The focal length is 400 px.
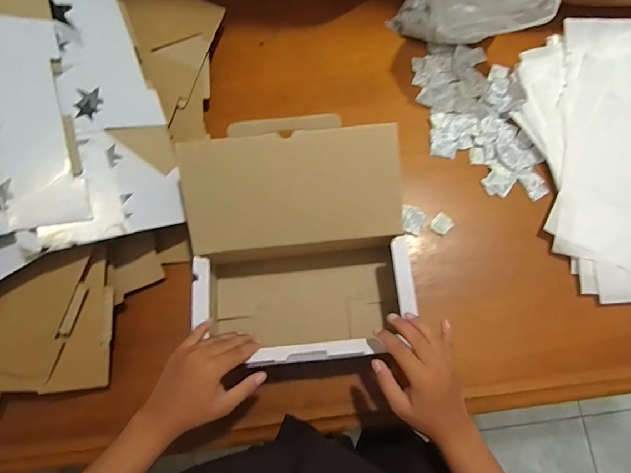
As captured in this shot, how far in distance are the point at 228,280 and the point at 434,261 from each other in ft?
1.041

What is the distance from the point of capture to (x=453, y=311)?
1.909 feet

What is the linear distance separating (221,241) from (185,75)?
30.3 centimetres

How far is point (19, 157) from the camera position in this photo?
491mm

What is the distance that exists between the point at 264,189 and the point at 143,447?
31.1cm

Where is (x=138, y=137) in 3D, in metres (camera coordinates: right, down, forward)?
(-0.246, -0.140, 0.566)

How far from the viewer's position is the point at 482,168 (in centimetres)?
63.1

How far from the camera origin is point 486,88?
0.659 m

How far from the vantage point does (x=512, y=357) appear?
1.880 ft

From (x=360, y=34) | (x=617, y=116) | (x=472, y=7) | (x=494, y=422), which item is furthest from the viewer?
(x=494, y=422)

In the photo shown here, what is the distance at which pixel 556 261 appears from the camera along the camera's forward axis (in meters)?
0.586

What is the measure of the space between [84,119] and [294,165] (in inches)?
11.21

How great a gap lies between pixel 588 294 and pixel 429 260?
0.235 metres

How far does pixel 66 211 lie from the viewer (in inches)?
20.04

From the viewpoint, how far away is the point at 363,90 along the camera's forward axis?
0.689m

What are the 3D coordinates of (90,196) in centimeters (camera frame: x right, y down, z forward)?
(-28.5, -5.2, 52.2)

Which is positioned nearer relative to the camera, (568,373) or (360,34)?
(568,373)

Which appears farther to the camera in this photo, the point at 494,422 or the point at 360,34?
the point at 494,422

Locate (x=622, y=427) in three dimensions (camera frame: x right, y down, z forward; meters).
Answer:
(0.925, 0.574, 1.169)

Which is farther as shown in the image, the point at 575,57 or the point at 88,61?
the point at 575,57

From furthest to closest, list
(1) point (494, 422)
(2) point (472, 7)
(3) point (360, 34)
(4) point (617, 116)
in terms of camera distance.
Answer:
(1) point (494, 422) > (3) point (360, 34) > (4) point (617, 116) > (2) point (472, 7)

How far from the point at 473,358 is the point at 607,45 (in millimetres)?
560

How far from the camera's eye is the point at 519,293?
0.586 metres
